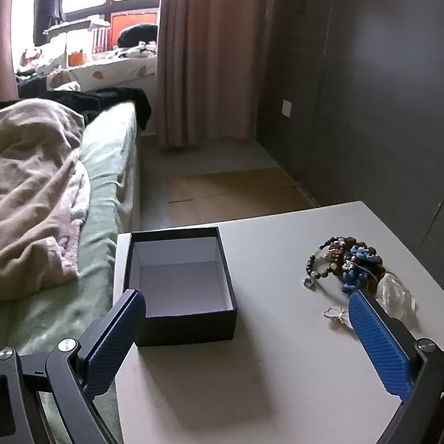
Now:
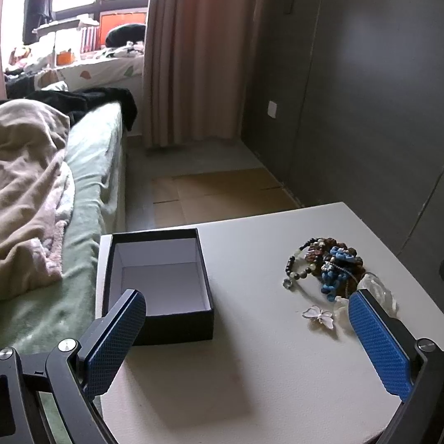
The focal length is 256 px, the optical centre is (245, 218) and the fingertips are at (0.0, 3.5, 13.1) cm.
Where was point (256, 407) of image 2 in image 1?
[276, 408]
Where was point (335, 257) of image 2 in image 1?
[356, 256]
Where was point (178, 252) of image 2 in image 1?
[198, 251]
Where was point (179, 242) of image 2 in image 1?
[199, 241]
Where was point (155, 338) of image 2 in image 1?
[175, 338]
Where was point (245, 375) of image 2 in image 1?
[266, 376]
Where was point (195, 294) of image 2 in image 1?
[216, 293]
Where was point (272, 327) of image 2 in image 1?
[293, 327]
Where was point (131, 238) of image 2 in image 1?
[151, 236]
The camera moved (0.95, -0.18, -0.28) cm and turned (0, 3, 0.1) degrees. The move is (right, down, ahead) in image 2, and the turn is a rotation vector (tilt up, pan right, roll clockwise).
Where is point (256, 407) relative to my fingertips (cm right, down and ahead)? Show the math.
In image 1: (276, 408)
Lens distortion: too large to triangulate
Depth ≈ 18.9 cm
Right of the camera ≈ 1.0 cm
Down from the camera ≈ 17.5 cm
Offset = (right, down, depth) - fingertips = (1.0, 17.5, 18.9) - (0.0, 3.5, 13.1) = (1.0, 14.0, 5.8) cm
If I closed now, would that point be between the fingertips? no
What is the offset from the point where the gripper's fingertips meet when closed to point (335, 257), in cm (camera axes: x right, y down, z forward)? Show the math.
In image 1: (356, 256)
Lens distortion: too large to triangulate
Depth ≈ 31.5 cm
Right of the camera ≈ 11.7 cm
Down from the camera ≈ 5.0 cm
Offset = (right, down, depth) - fingertips = (11.7, 5.0, 31.5) - (0.0, 3.5, 13.1) = (11.7, 1.5, 18.4) cm
If I closed now, would that point be between the fingertips? no
